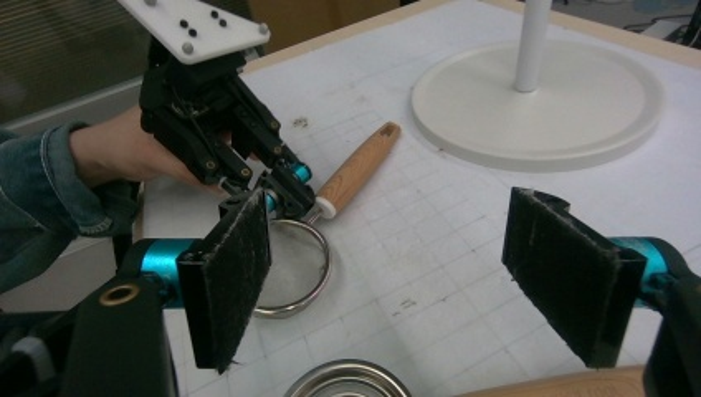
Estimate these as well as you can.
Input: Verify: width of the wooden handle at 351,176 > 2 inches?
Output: no
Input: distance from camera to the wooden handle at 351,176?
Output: That's 10.8 inches.
